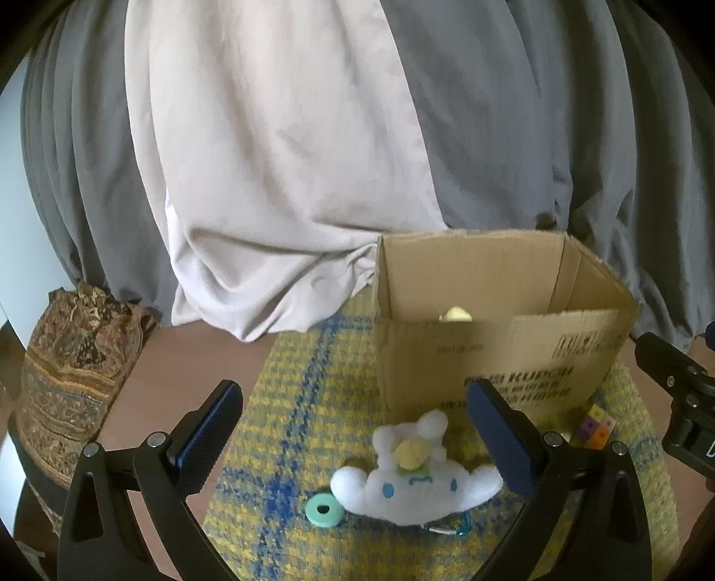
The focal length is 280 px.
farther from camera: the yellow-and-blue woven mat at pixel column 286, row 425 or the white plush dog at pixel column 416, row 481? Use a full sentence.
In this photo, of the yellow-and-blue woven mat at pixel column 286, row 425 and the white plush dog at pixel column 416, row 481, the more distant one is the yellow-and-blue woven mat.
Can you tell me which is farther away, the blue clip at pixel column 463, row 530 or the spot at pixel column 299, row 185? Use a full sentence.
In terms of distance to the camera, between the blue clip at pixel column 463, row 530 and the spot at pixel column 299, row 185 the larger belongs to the spot at pixel column 299, row 185.
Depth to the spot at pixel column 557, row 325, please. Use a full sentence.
The spot at pixel column 557, row 325 has a depth from the camera of 0.152m.
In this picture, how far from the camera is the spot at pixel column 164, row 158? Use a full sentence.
The depth at the spot at pixel column 164, row 158 is 0.243m.
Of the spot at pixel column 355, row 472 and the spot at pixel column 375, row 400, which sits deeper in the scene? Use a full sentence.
Between the spot at pixel column 355, row 472 and the spot at pixel column 375, row 400, the more distant from the lens is the spot at pixel column 375, row 400.
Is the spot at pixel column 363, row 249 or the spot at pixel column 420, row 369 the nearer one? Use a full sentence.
Between the spot at pixel column 363, row 249 and the spot at pixel column 420, row 369, the one closer to the camera is the spot at pixel column 420, row 369.
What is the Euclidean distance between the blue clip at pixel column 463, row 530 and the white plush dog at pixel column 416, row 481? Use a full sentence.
The distance separating the blue clip at pixel column 463, row 530 and the white plush dog at pixel column 416, row 481 is roughly 0.080m.
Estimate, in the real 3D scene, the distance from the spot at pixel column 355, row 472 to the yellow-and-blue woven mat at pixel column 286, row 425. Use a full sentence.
Measured point to point, the spot at pixel column 355, row 472 and the yellow-and-blue woven mat at pixel column 286, row 425 are 0.109m apart.
